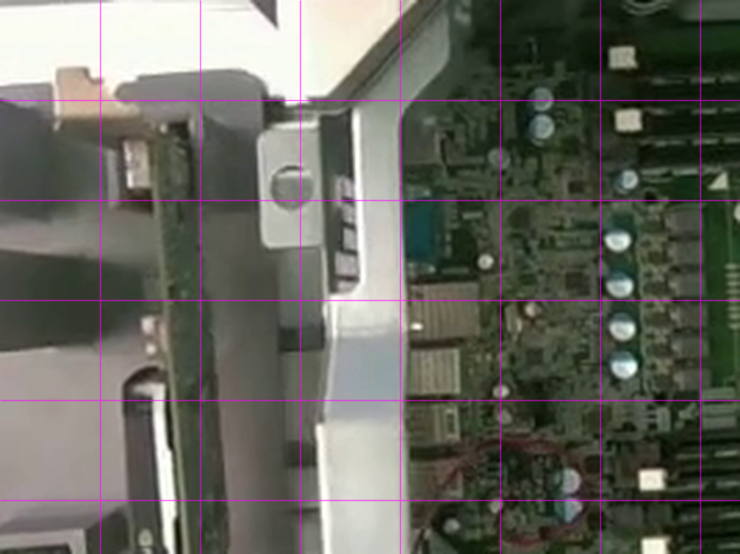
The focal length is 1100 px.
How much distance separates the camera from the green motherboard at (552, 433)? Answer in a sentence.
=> It's 35.5cm away.
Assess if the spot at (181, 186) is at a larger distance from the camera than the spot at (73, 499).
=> no
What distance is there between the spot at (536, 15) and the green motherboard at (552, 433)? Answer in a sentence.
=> The distance is about 13.4cm.
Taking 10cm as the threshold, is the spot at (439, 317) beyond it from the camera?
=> yes
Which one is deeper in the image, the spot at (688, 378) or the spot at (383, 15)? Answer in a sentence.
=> The more distant is the spot at (688, 378).
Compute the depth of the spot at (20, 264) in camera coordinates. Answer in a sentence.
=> The camera is 34.4cm from the spot at (20, 264).
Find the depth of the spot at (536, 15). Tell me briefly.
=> 32.2cm, roughly.
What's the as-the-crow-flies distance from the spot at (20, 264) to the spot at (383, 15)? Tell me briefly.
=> Roughly 17.1cm in a straight line.
